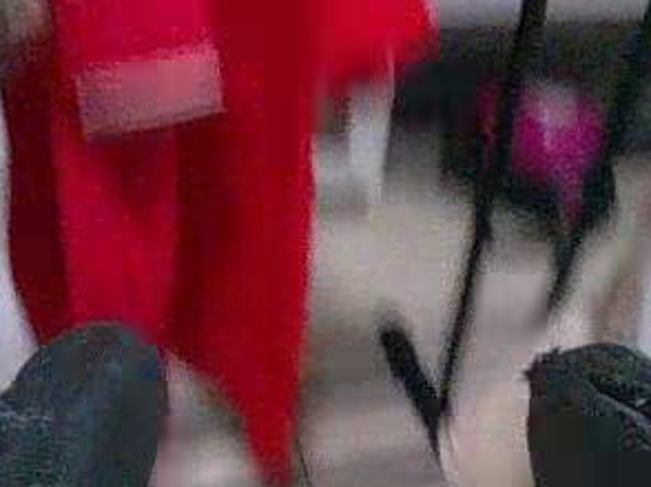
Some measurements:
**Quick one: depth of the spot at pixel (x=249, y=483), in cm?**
Around 92.3 centimetres

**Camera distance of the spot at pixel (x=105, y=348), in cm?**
Around 8.6 centimetres

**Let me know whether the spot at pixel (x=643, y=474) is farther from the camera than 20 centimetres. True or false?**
False

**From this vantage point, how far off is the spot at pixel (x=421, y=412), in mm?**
Around 1011 millimetres

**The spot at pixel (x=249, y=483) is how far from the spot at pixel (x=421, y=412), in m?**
Around 0.214 metres

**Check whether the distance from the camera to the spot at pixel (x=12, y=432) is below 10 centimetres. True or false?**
True

